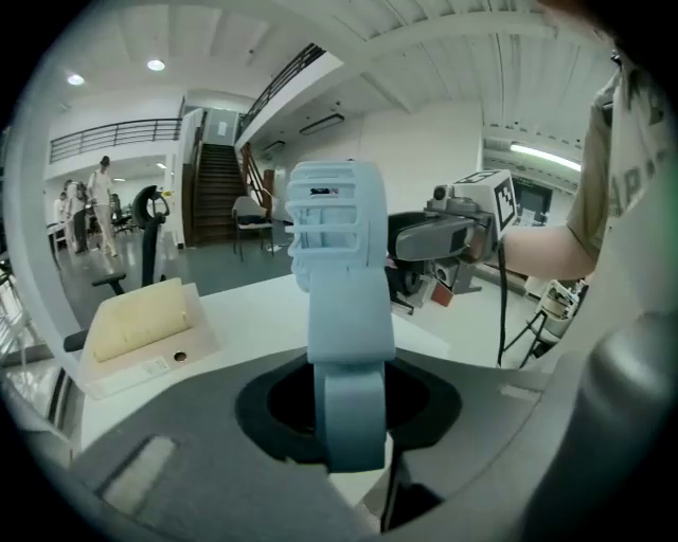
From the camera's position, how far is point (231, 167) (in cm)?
351.0

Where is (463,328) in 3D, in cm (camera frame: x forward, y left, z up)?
(148.3, -138.7, -71.7)

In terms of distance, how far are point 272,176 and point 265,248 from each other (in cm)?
132.4

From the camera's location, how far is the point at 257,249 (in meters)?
2.301

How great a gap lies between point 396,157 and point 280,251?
231.7cm

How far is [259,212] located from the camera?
1982mm

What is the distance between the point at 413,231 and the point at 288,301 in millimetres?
429

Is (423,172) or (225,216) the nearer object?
(423,172)

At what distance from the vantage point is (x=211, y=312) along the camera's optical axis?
0.351 meters

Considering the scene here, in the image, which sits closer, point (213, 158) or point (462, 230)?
point (462, 230)

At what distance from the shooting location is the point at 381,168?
7.577 feet

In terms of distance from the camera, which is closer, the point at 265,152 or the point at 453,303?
the point at 453,303

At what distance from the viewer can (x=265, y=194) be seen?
2.548 metres

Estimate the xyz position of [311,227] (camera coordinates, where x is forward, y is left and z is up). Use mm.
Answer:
(96, 18, 24)

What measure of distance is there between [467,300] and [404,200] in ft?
5.923

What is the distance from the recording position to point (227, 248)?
7.085ft

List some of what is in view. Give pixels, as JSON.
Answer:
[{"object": "fan", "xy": [340, 308]}]

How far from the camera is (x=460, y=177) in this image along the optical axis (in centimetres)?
161.3
